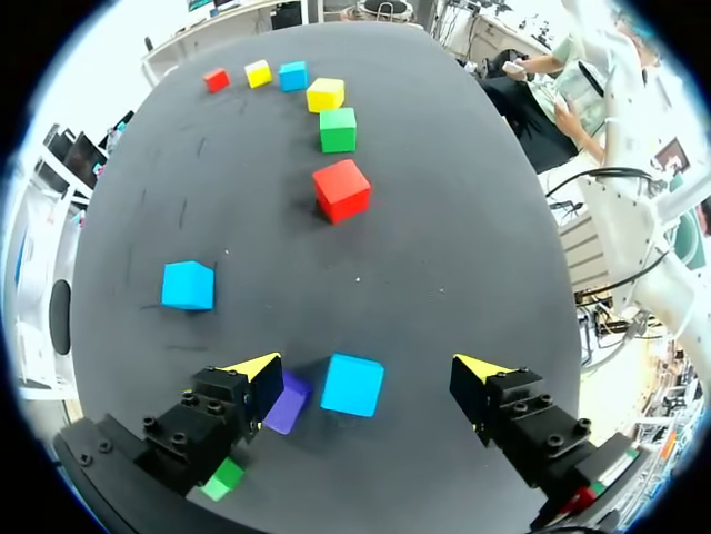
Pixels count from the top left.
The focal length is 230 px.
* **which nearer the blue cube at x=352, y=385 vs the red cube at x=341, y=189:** the blue cube
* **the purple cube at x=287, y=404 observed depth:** 11.2 centimeters
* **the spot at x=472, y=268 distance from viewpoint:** 17.0 centimeters
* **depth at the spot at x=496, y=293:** 16.7 centimeters
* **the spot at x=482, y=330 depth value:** 15.8 centimeters
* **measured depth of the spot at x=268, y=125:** 19.8 centimeters
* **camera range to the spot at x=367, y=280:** 16.3 centimeters
